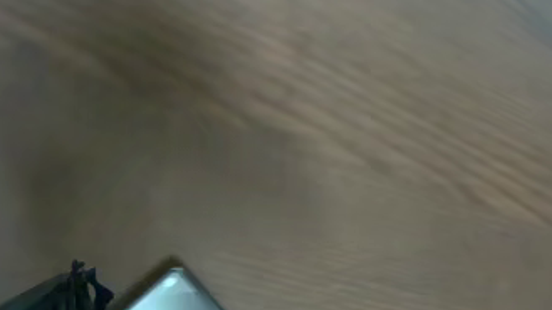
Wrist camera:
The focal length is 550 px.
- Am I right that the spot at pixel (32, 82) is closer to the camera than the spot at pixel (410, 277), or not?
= yes
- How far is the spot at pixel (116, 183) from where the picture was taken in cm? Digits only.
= 31.0
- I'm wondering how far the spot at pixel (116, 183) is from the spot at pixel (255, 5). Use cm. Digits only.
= 15.1
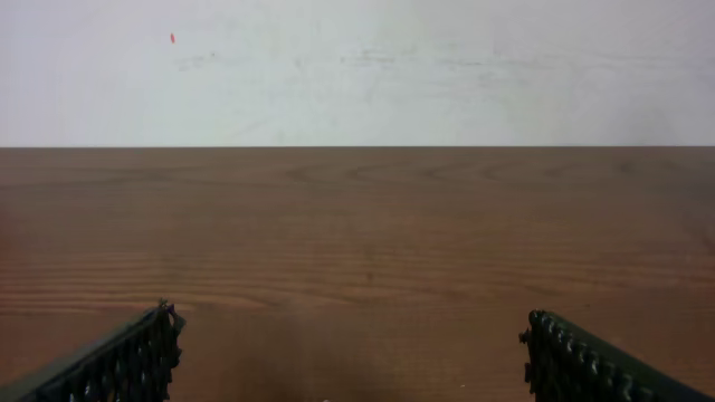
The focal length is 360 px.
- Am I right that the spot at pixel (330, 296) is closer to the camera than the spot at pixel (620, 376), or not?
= no
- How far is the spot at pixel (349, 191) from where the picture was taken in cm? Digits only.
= 48.7
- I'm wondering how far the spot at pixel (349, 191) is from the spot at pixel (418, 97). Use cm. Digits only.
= 20.2
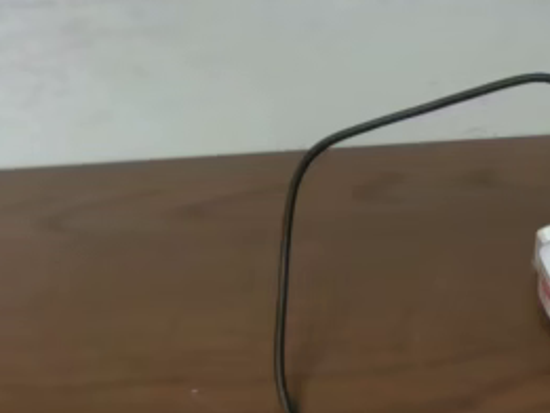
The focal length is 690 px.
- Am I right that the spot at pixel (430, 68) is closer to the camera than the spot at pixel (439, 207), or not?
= no
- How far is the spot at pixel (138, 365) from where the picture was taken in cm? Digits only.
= 38.6
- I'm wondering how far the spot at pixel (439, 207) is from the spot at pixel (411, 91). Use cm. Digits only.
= 13.8
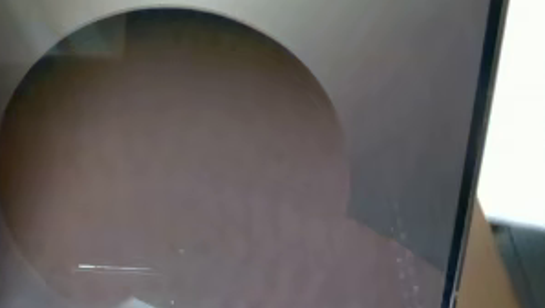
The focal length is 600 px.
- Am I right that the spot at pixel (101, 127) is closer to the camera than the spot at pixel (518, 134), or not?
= yes
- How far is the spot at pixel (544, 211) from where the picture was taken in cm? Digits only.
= 87.1
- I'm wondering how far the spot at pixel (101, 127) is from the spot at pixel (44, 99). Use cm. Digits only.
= 0.8
